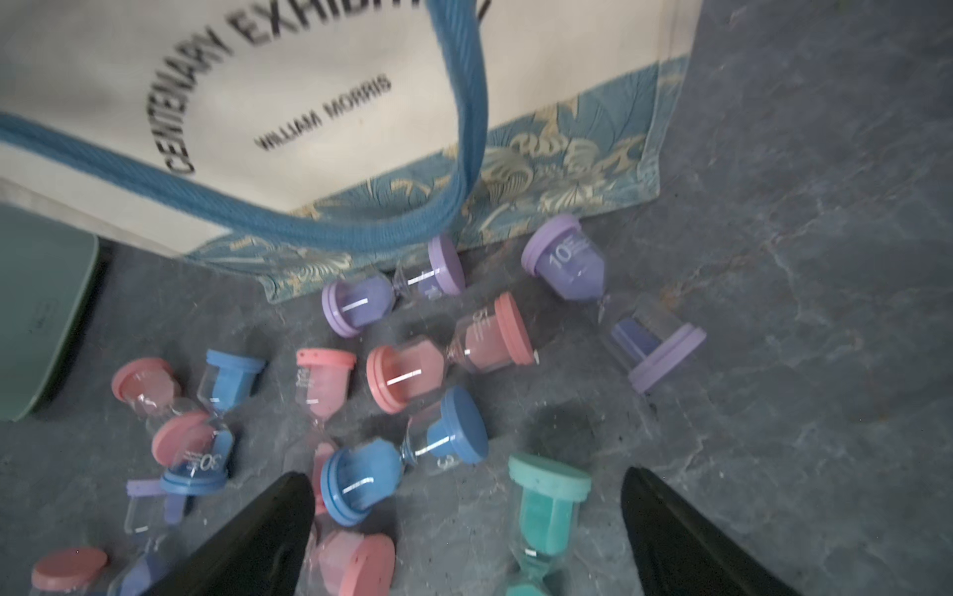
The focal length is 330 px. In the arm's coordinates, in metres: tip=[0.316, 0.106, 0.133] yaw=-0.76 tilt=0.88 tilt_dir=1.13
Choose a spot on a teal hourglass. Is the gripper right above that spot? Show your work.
Teal hourglass: at (547, 508)
Going straight down, the gripper lands at: (529, 462)
Offset right in the image ≈ 0.007 m
Offset up in the image ≈ -0.019 m
Image right, in the arm's axes = (cos(yaw), sin(yaw)) = (cos(-0.76), sin(-0.76)) = (0.725, -0.689)
Image up, in the arm's axes = (-sin(yaw), cos(yaw)) = (0.689, 0.725)
Move = offset right × image right + offset up × image up = 0.007 × (0.725, -0.689) + (-0.019) × (0.689, 0.725) = (-0.008, -0.019) m
Target = tip + move = (0.316, 0.106) + (-0.008, -0.019) = (0.308, 0.087) m
Length of the move = √((-0.008)² + (-0.019)²) = 0.021 m
Lined up (within 0.02 m)? 0.021 ≥ 0.02, so no
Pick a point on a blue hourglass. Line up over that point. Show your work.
Blue hourglass: at (402, 460)
Going straight down, the gripper lands at: (529, 462)
Offset right in the image ≈ -0.084 m
Offset up in the image ≈ -0.002 m
Image right, in the arm's axes = (cos(yaw), sin(yaw)) = (cos(-0.76), sin(-0.76)) = (0.725, -0.689)
Image up, in the arm's axes = (-sin(yaw), cos(yaw)) = (0.689, 0.725)
Move = offset right × image right + offset up × image up = -0.084 × (0.725, -0.689) + (-0.002) × (0.689, 0.725) = (-0.062, 0.056) m
Target = tip + move = (0.316, 0.106) + (-0.062, 0.056) = (0.254, 0.162) m
Length of the move = √((-0.062)² + 0.056²) = 0.084 m
Lined up to begin with (within 0.02 m)? 0.084 ≥ 0.02, so no
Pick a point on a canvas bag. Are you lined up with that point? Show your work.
Canvas bag: at (129, 62)
Going straight down, the gripper lands at: (529, 462)
Offset right in the image ≈ -0.115 m
Offset up in the image ≈ 0.135 m
Image right, in the arm's axes = (cos(yaw), sin(yaw)) = (cos(-0.76), sin(-0.76)) = (0.725, -0.689)
Image up, in the arm's axes = (-sin(yaw), cos(yaw)) = (0.689, 0.725)
Move = offset right × image right + offset up × image up = -0.115 × (0.725, -0.689) + 0.135 × (0.689, 0.725) = (0.010, 0.177) m
Target = tip + move = (0.316, 0.106) + (0.010, 0.177) = (0.326, 0.283) m
Length of the move = √(0.010² + 0.177²) = 0.177 m
Lined up (within 0.02 m)? 0.177 ≥ 0.02, so no
